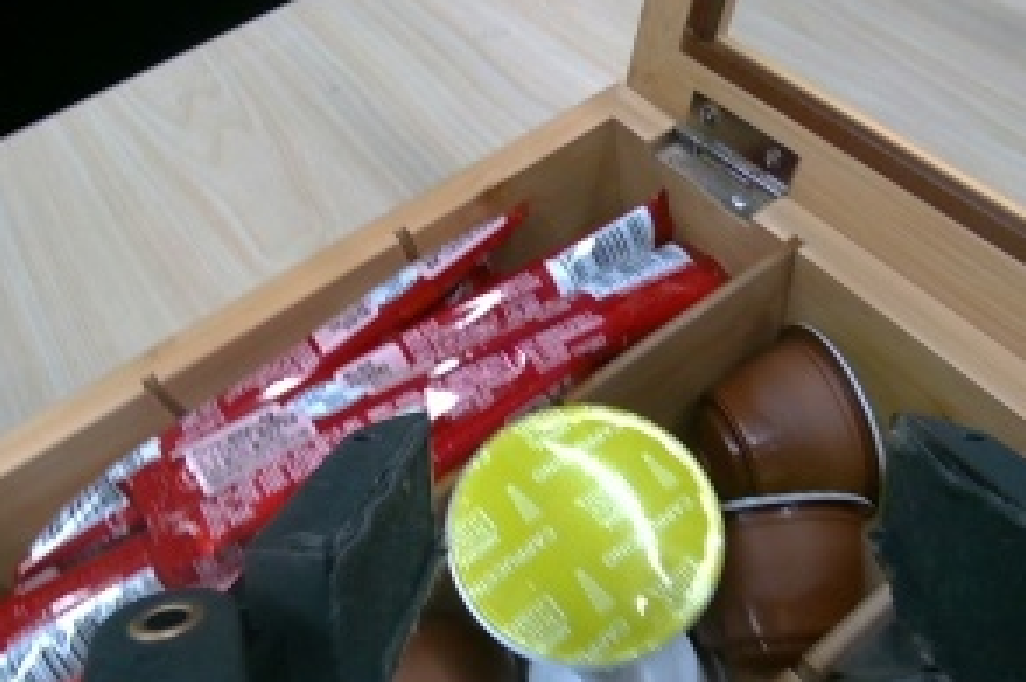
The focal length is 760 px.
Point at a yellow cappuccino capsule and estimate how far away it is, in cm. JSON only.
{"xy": [583, 508], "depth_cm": 14.7}
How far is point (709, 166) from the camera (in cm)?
20.0
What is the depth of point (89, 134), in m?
0.362
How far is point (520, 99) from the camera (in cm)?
34.1
